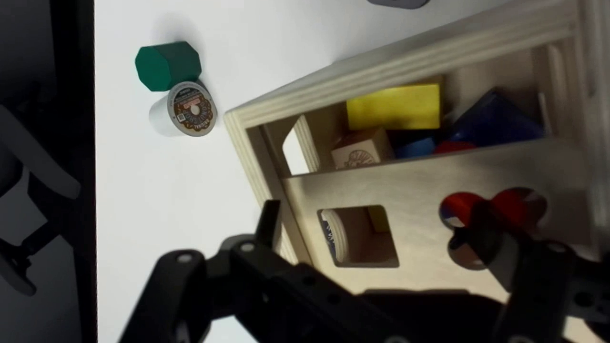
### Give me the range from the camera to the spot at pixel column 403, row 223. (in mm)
Approximately 162 mm.

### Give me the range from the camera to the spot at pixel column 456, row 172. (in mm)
Approximately 141 mm.

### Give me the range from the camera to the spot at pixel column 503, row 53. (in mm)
Approximately 109 mm.

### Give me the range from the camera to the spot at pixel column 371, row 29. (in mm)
Approximately 252 mm.

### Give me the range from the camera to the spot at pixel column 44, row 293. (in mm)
Approximately 1947 mm.

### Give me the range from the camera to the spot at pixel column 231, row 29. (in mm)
Approximately 298 mm.

